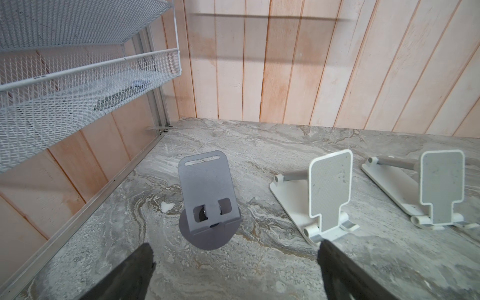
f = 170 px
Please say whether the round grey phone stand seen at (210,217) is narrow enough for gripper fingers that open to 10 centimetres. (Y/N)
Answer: Y
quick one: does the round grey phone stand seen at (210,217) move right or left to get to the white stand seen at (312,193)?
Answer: right
